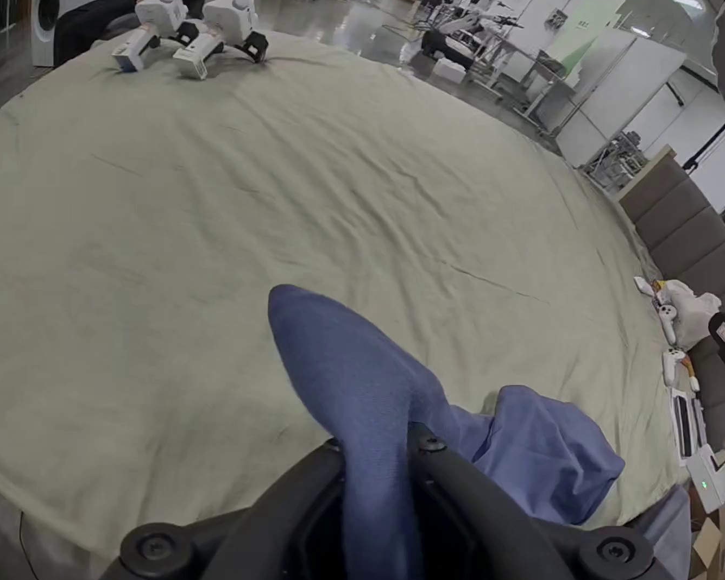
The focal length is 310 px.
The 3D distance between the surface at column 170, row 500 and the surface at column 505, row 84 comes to 5511mm.
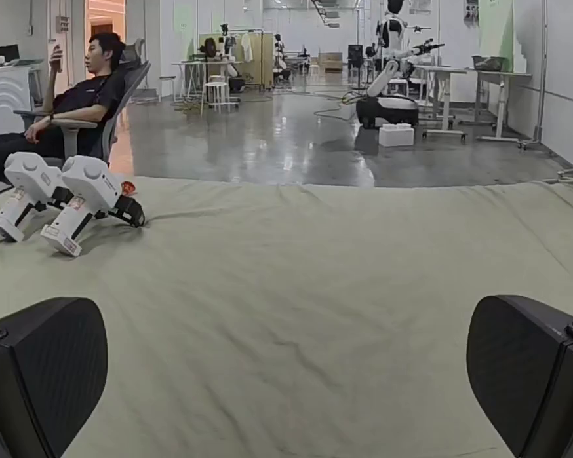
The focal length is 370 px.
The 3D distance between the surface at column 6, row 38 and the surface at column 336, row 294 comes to 7953mm.
